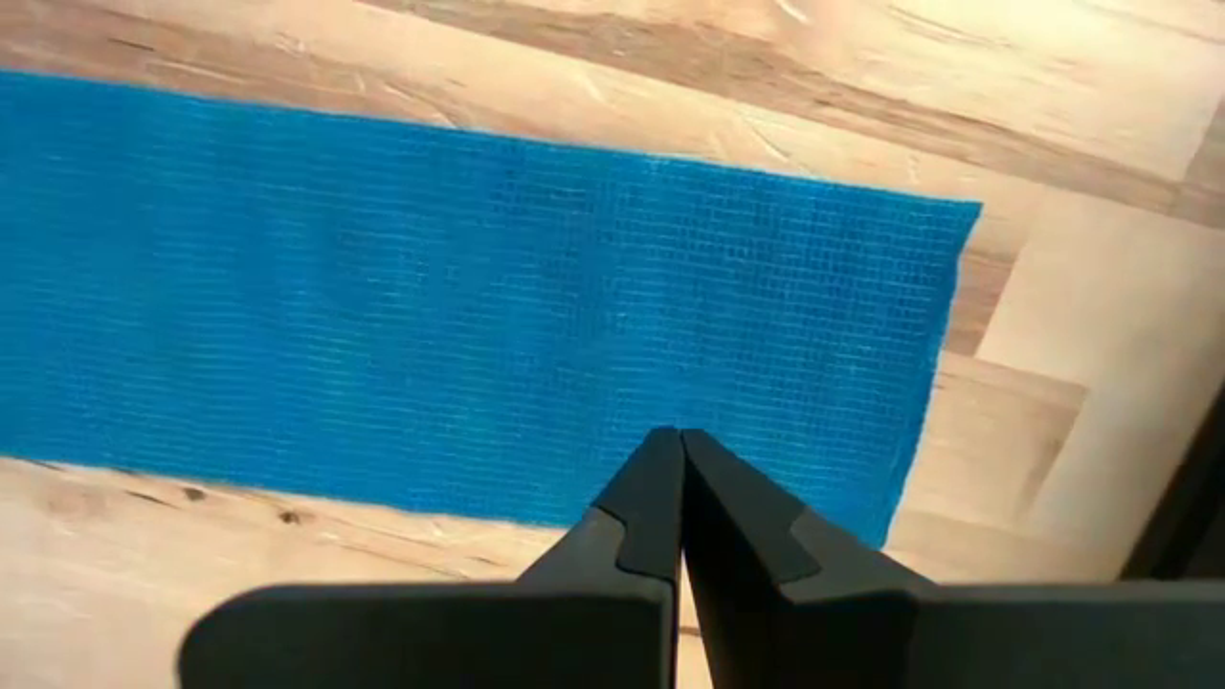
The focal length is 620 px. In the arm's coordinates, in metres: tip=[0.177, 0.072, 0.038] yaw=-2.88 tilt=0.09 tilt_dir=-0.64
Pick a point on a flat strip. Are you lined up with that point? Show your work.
Flat strip: pixel (651, 391)
Spot straight below the gripper: (675, 365)
Gap right in the picture ≈ -0.006 m
Gap up in the picture ≈ -0.008 m
Picture right, in the arm's axes = (cos(yaw), sin(yaw)) = (cos(-2.88), sin(-2.88)) = (-0.966, -0.259)
Picture up, in the arm's axes = (-sin(yaw), cos(yaw)) = (0.259, -0.966)
Move = gap right * picture right + gap up * picture up = -0.006 * (-0.966, -0.259) + (-0.008) * (0.259, -0.966) = (0.004, 0.009) m
Goal = tip + move = (0.177, 0.072) + (0.004, 0.009) = (0.181, 0.081) m
Distance to move = sqrt(0.004^2 + 0.009^2) = 0.010 m
Lined up (within 0.02 m)? 0.010 < 0.02, so yes
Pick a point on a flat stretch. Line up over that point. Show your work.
Flat stretch: pixel (441, 328)
Spot straight below the gripper: (675, 365)
Gap right in the picture ≈ -0.059 m
Gap up in the picture ≈ 0.008 m
Picture right, in the arm's axes = (cos(yaw), sin(yaw)) = (cos(-2.88), sin(-2.88)) = (-0.966, -0.259)
Picture up, in the arm's axes = (-sin(yaw), cos(yaw)) = (0.259, -0.966)
Move = gap right * picture right + gap up * picture up = -0.059 * (-0.966, -0.259) + 0.008 * (0.259, -0.966) = (0.059, 0.008) m
Goal = tip + move = (0.177, 0.072) + (0.059, 0.008) = (0.236, 0.080) m
Distance to move = sqrt(0.059^2 + 0.008^2) = 0.060 m
Lined up already (within 0.02 m)? 0.060 >= 0.02, so no
